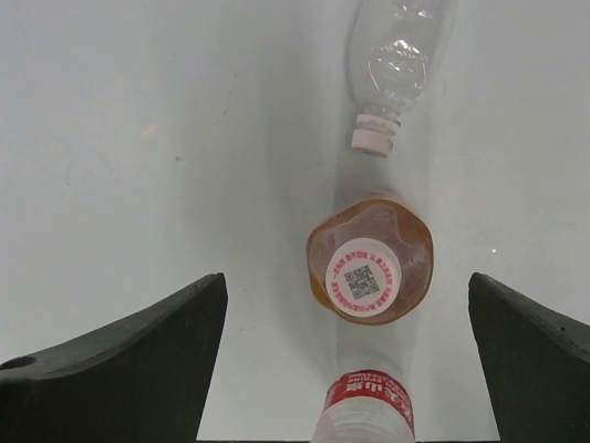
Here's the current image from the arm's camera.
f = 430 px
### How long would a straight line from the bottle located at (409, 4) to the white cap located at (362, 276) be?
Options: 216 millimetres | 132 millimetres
216 millimetres

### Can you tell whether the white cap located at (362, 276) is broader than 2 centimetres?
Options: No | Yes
Yes

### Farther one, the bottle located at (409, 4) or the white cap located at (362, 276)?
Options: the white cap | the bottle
the bottle

